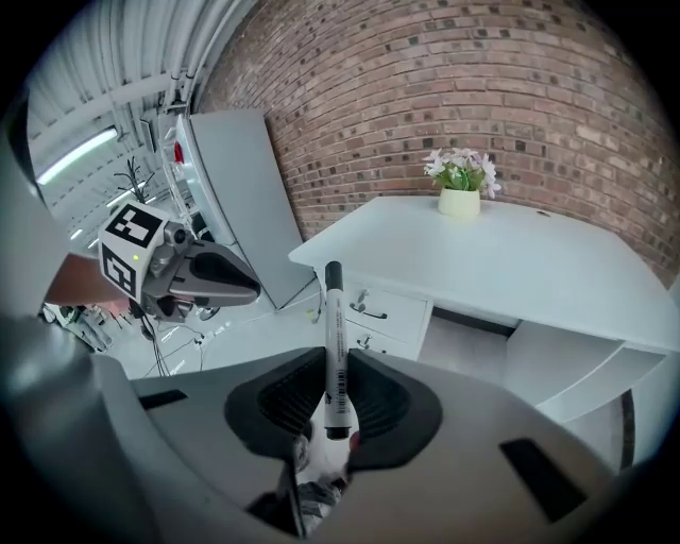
The surface at (311, 122) lies at roughly 75 cm from the camera.
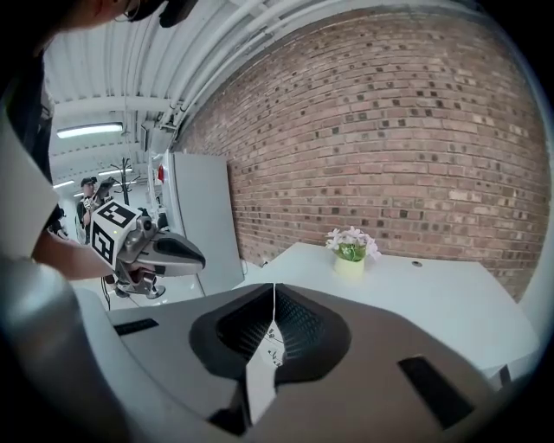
The tall grey cabinet near (204, 215) lies at roughly 108 cm from the camera.
